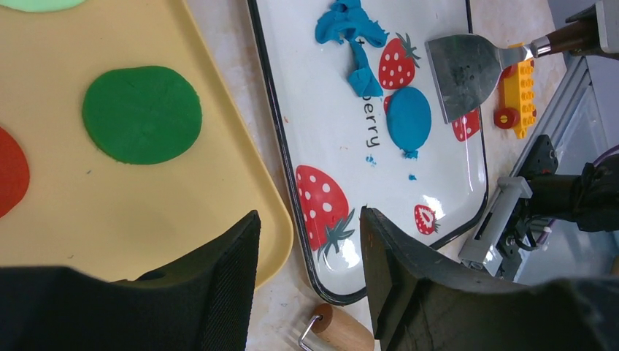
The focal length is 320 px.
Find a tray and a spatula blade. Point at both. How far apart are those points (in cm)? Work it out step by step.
Tray: at (110, 217), depth ≈ 18.4 cm
Spatula blade: at (465, 61), depth ≈ 33.9 cm
Offset in the image plane ≈ 31.9 cm
Depth offset = 33.9 - 18.4 = 15.5 cm
Distance = √(offset in the image plane² + depth offset²) = √(31.9² + 15.5²) = 35.5 cm
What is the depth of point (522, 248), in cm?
42.2
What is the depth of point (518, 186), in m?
0.411
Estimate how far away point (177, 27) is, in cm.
19.8
